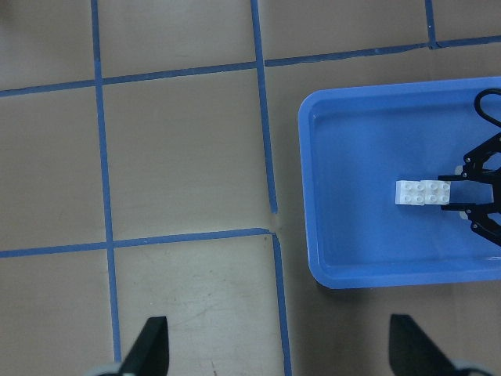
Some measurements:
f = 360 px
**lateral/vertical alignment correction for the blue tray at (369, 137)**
Correction is 15.3cm right and 9.3cm up.

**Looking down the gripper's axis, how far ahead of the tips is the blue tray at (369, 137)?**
36.2cm ahead.

